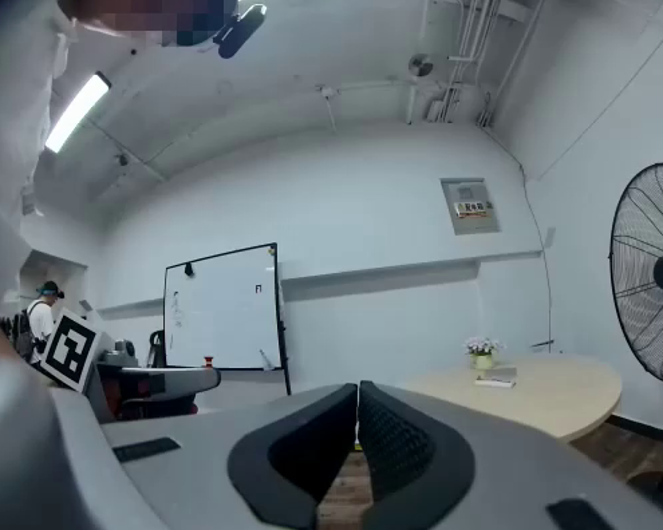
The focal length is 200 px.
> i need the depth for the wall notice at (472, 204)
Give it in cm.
153.7 cm
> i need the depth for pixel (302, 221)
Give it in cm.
172.7 cm
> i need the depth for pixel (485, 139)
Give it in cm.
166.8 cm
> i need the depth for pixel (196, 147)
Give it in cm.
201.7 cm
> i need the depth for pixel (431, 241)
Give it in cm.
146.7 cm
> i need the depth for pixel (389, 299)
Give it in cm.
156.5 cm
